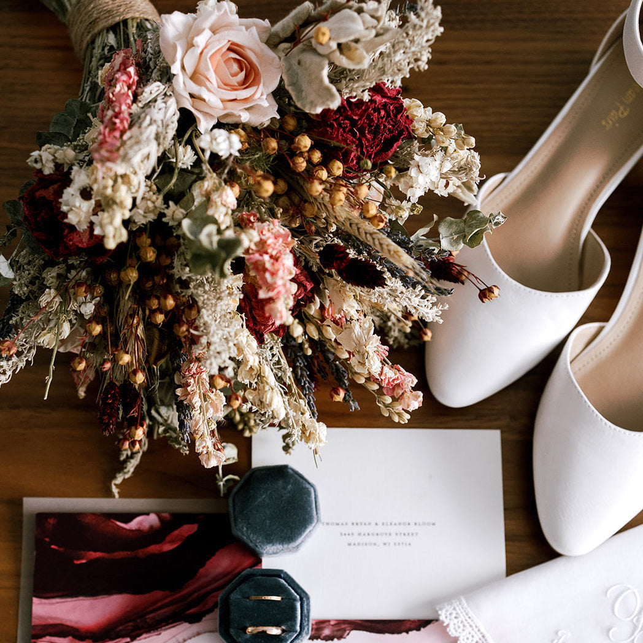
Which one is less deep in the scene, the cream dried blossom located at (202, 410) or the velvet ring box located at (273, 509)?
the cream dried blossom
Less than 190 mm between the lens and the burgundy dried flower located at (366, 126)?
no
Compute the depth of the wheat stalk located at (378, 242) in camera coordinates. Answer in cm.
40.4 cm
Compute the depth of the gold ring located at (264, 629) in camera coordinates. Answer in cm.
53.1 cm
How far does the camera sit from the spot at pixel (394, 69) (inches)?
16.0 in
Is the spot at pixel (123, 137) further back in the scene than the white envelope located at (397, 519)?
no
